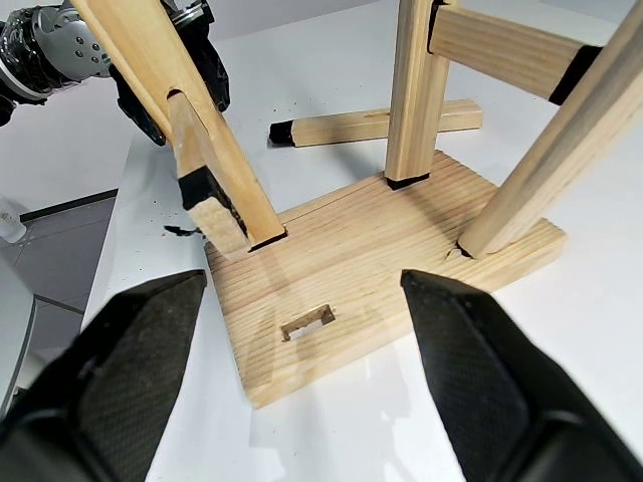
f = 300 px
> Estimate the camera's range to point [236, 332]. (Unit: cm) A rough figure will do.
Its depth is about 20 centimetres.
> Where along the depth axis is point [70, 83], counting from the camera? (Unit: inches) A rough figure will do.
Maybe 11 inches.
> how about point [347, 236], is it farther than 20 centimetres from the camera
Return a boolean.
True
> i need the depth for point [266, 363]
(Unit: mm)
Approximately 184 millimetres.
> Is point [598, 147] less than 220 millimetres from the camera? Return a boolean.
True
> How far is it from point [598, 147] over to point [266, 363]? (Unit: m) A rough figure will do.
approx 0.19 metres
